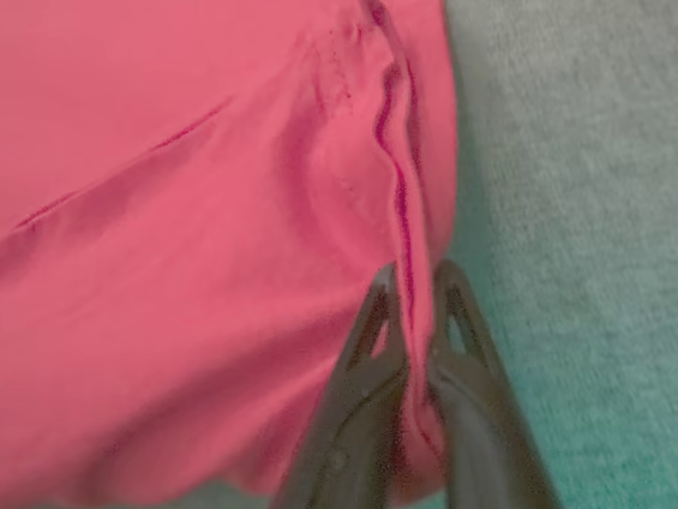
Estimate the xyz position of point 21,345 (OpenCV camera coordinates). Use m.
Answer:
(-0.074, 0.021, 0.149)

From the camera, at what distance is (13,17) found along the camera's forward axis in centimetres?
22.5

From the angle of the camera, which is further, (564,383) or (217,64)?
(217,64)

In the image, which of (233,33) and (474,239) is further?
(233,33)

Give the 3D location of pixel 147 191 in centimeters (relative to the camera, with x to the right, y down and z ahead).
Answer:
(-4.9, -1.7, 16.0)

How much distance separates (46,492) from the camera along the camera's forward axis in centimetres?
13.3

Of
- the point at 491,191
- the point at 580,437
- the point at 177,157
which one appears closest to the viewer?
the point at 580,437

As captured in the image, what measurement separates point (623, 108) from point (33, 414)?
148mm

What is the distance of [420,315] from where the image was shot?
0.296ft

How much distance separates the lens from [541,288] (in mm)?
123

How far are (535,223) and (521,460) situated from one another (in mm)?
74

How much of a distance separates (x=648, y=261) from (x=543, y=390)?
0.035 meters

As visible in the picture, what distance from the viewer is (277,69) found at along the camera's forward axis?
0.162 meters

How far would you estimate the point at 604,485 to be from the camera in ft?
0.355

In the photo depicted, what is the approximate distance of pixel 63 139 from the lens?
0.185m

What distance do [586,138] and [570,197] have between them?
0.015 meters

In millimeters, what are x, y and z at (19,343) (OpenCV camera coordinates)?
(-75, 21, 149)

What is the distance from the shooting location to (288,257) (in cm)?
12.6

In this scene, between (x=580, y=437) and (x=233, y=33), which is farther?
(x=233, y=33)

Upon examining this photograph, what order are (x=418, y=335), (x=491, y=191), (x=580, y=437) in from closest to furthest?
(x=418, y=335) < (x=580, y=437) < (x=491, y=191)

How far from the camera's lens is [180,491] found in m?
0.128

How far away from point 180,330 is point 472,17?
0.354 ft

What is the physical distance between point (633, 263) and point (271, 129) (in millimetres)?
87
